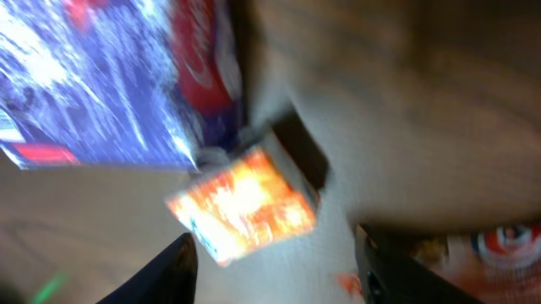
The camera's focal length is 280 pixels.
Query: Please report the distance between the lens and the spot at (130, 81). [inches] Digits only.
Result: 3.8
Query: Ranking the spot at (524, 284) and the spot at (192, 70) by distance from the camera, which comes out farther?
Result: spot at (524, 284)
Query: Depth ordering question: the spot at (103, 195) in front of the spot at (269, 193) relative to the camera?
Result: no
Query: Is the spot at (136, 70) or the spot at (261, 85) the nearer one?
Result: spot at (136, 70)
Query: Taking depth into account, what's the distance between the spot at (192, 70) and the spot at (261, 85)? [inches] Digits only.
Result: 1.9
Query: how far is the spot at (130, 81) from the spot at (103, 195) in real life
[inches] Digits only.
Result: 5.9
